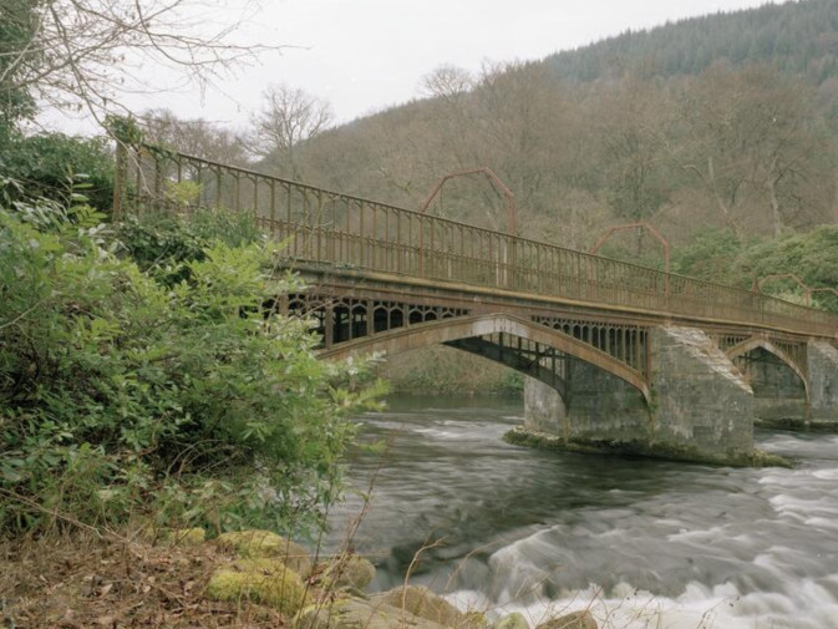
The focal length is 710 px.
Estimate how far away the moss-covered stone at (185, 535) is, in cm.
402.7
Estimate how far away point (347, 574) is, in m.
4.609
